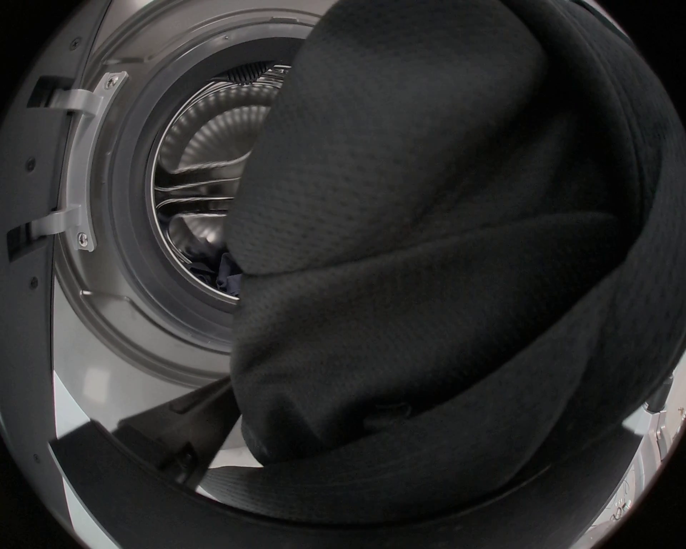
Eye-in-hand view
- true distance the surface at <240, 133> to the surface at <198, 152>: 9.2cm
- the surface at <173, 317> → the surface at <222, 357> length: 6.8cm
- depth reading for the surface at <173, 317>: 12.1cm
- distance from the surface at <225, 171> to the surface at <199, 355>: 33.4cm
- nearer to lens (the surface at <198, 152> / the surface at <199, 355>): The surface at <199, 355>
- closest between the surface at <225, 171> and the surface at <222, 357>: The surface at <222, 357>
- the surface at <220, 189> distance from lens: 31.5cm
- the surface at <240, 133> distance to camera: 29.0cm
